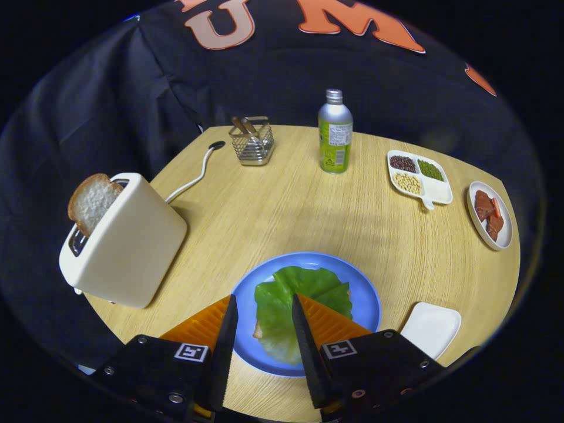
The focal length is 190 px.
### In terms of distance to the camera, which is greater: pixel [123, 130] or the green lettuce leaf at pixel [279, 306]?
The farther one is pixel [123, 130].

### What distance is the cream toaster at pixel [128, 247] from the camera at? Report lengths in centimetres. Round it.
Close to 21 centimetres.

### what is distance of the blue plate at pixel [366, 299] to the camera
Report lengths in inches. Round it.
8 inches, roughly.

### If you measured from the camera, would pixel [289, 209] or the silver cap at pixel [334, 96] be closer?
The silver cap at pixel [334, 96], it seems.

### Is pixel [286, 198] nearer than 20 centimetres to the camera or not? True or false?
false

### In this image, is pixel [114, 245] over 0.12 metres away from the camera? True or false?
true

